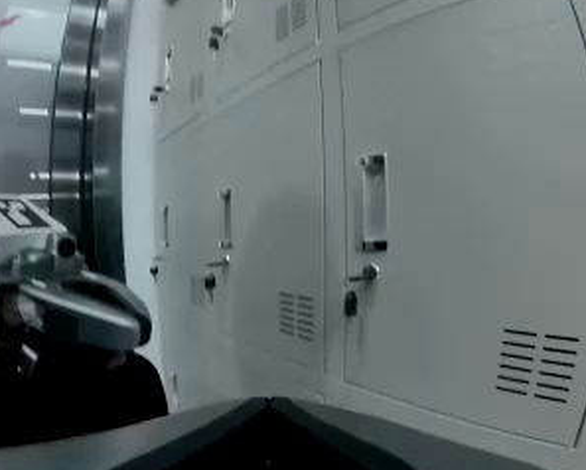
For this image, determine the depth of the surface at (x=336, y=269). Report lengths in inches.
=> 14.3 inches
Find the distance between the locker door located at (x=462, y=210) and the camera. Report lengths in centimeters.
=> 26.8 centimeters
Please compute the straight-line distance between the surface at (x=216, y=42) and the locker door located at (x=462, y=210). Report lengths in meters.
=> 0.581 meters
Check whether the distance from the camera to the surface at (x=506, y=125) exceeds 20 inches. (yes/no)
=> no
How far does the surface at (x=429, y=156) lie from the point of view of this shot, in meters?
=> 0.290 meters
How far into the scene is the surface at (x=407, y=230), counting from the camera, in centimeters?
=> 30.4 centimeters
